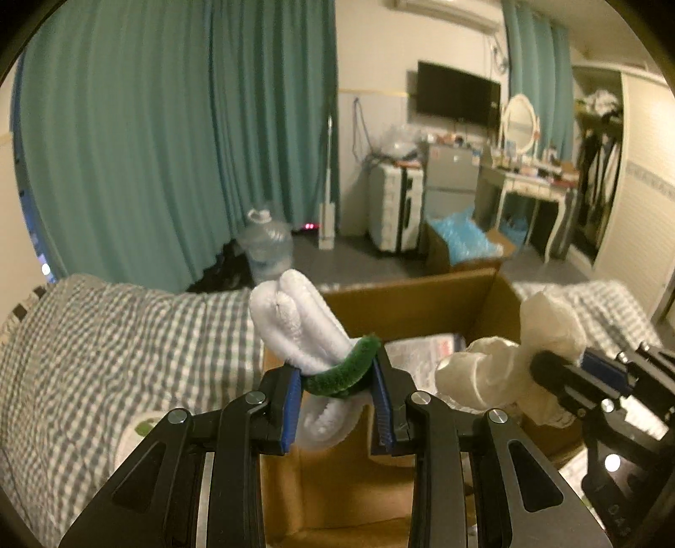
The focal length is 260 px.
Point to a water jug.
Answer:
[268,244]

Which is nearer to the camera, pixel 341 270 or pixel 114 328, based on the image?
pixel 114 328

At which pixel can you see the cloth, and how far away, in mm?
(498, 371), 108 mm

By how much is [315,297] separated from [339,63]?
199.5 centimetres

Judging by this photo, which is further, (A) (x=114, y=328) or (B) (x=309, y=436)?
(A) (x=114, y=328)

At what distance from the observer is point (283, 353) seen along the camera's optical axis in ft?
0.319

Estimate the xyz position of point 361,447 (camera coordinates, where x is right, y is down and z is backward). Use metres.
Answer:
(0.025, 0.153, -0.208)

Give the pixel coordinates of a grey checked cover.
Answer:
(106, 337)

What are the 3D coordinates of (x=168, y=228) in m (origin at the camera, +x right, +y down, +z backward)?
(-0.874, -0.288, -1.142)

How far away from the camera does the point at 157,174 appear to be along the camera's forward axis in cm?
98.6

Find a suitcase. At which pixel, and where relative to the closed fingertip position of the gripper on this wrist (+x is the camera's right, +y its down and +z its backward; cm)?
[395, 206], offset (37.4, -51.1, -141.3)

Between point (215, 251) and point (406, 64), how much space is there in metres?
1.966

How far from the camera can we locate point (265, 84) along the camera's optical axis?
56.02 inches

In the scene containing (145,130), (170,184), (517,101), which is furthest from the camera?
(517,101)

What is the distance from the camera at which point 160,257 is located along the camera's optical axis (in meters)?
1.086

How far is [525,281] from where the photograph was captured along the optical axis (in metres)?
1.509

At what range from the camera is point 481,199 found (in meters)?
1.755

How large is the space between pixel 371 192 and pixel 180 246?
1280 millimetres

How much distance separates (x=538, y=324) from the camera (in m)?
0.097

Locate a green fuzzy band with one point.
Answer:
[345, 372]

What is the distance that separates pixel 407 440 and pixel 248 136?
6.757 ft

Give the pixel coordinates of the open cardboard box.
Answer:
(404, 307)

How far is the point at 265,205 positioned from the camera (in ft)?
6.165
